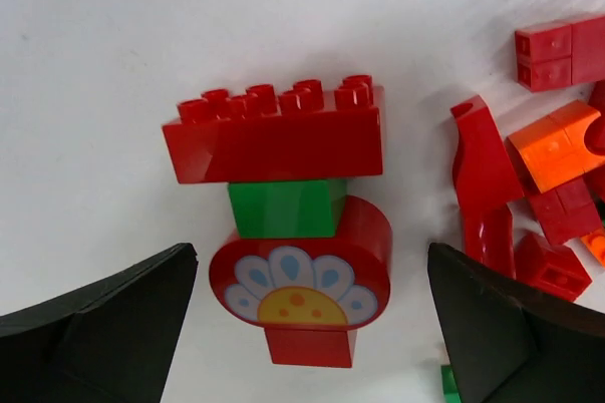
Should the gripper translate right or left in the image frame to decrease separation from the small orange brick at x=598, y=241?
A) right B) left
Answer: A
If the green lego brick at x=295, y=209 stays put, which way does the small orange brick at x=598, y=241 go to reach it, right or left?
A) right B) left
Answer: B
